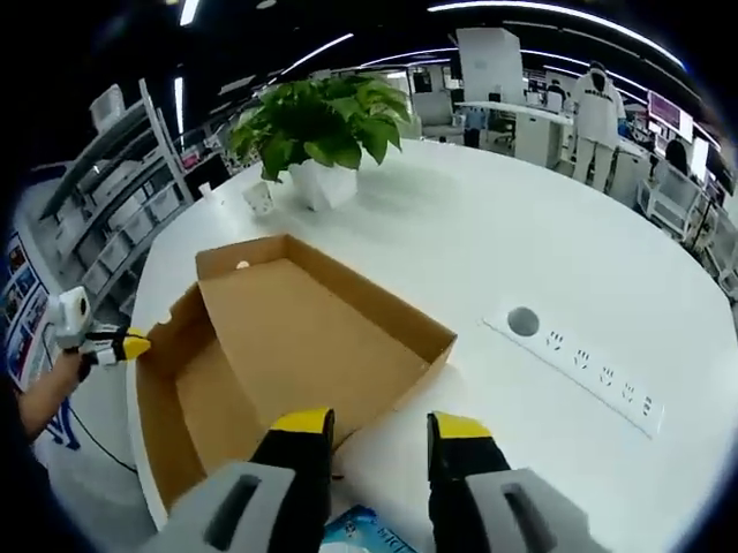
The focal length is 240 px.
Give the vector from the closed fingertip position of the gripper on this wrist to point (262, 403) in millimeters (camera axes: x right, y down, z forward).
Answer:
(-95, 19, 18)

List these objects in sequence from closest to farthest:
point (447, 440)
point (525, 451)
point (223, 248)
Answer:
point (447, 440) → point (525, 451) → point (223, 248)

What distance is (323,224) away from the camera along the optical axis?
461 millimetres

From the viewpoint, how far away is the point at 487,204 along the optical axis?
1.372ft

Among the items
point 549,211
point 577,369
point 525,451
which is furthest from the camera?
point 549,211

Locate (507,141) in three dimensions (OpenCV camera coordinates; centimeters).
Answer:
(200.2, -248.3, 284.8)

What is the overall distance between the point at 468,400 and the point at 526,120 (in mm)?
2959

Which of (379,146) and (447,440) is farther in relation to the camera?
(379,146)

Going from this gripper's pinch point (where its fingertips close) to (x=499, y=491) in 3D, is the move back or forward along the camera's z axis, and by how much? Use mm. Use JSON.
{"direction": "back", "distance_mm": 79}

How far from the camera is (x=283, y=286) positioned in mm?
292

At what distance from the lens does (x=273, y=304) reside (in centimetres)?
25.3

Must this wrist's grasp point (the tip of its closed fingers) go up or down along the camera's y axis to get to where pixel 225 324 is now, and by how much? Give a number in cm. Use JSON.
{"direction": "up", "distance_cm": 3.0}

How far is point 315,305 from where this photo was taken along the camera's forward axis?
0.27 m

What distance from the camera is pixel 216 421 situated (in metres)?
0.22

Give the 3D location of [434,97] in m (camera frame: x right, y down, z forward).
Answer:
(0.734, -2.768, 2.428)

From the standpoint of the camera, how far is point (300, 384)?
171 mm

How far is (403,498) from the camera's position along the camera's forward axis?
0.16 meters

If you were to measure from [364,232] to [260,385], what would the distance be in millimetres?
318

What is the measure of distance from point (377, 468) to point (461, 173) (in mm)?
622

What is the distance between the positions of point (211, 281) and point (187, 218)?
1.02 meters

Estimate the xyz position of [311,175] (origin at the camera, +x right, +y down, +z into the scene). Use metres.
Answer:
(-0.137, -0.245, 0.427)

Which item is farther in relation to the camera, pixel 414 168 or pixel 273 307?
pixel 414 168

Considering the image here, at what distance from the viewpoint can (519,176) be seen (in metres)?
0.50

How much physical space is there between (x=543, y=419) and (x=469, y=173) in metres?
0.57

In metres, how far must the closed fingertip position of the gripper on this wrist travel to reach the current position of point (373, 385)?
0.06

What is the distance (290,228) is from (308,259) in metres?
0.20
